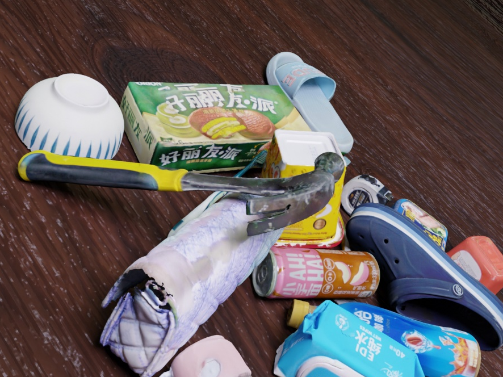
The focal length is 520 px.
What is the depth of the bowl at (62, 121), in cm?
59.6
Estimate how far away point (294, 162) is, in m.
0.579
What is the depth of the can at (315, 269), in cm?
61.0
